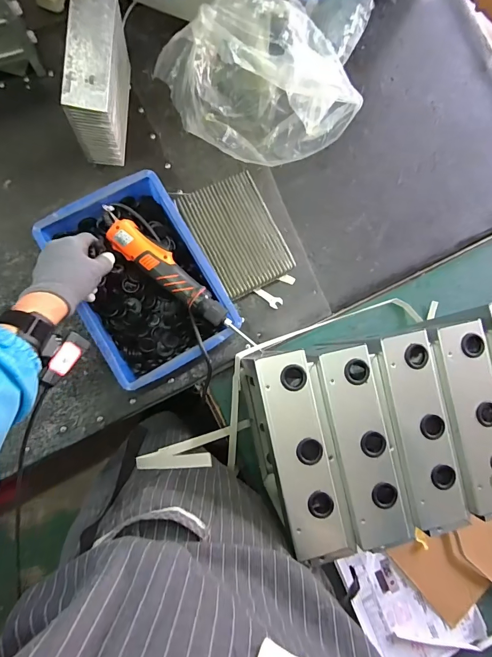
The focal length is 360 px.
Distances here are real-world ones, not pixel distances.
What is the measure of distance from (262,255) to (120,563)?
485 millimetres

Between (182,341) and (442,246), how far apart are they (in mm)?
546

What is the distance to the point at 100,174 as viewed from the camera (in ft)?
2.085

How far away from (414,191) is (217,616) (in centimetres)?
76.4

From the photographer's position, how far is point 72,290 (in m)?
0.450

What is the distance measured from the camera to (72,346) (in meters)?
0.435

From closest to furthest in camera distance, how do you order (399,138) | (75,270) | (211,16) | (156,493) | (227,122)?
(156,493)
(75,270)
(211,16)
(227,122)
(399,138)

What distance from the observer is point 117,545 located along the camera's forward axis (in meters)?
0.287

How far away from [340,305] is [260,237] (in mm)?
201

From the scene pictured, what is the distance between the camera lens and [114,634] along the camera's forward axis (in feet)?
0.691

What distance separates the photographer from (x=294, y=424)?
41.0 cm

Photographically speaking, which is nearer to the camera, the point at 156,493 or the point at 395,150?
the point at 156,493

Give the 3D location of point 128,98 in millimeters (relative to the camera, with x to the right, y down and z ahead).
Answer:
(-212, -414, 650)

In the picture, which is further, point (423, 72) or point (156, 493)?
point (423, 72)

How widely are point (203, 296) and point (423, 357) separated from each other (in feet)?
1.032

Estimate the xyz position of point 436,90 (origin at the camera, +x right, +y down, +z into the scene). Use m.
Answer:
(0.392, -0.489, 0.740)

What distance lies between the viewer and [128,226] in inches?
21.72

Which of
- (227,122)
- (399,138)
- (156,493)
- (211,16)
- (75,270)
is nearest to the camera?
(156,493)

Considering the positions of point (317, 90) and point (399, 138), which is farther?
point (399, 138)

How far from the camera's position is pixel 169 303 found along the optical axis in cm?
61.4

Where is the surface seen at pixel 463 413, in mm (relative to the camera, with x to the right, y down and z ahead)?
(264, 103, 438)

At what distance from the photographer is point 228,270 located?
0.614 metres

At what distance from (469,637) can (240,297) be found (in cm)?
75.3
